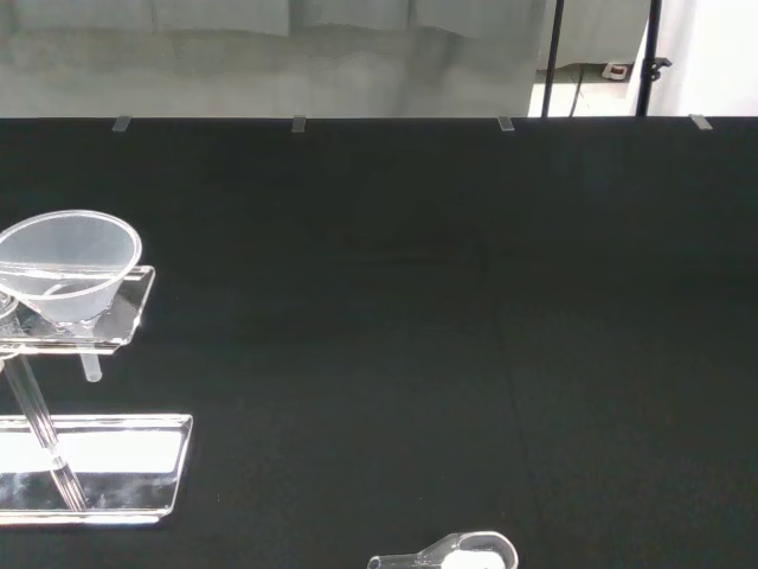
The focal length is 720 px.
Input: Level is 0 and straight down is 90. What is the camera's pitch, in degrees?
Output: Approx. 41°.
